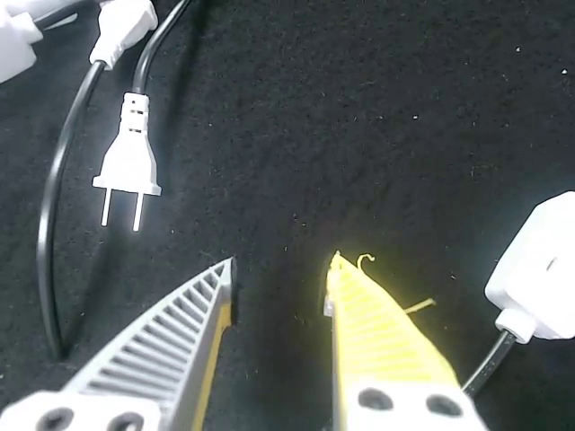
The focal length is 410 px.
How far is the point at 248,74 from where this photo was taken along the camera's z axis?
7.25 inches

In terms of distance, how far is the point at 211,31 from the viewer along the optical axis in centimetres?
19.1

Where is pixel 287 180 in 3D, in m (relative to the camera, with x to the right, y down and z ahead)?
(0.004, -0.012, 0.169)

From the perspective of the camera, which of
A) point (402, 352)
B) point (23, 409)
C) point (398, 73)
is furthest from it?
point (398, 73)

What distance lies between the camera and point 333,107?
18.0 cm

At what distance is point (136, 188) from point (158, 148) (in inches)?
1.04

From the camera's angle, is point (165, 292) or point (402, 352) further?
point (165, 292)

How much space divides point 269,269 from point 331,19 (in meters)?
0.122

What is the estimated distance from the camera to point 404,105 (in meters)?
0.180

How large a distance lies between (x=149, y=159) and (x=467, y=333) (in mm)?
137

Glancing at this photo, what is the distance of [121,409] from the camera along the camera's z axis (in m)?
0.064

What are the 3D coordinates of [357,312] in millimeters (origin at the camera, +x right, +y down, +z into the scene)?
(20, 25, 100)

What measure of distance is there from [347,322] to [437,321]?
0.073m

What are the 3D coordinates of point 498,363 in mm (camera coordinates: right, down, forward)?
(80, 56, 149)

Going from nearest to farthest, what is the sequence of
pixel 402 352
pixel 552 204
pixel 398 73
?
pixel 402 352
pixel 552 204
pixel 398 73

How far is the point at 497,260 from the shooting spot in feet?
0.528

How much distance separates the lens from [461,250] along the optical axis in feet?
0.531

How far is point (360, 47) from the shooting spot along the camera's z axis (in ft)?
0.620

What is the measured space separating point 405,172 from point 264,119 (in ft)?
0.210

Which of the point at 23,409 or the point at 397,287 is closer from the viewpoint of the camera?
the point at 23,409

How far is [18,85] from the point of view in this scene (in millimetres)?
178

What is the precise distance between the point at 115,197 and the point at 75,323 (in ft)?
0.163

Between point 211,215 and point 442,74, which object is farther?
point 442,74
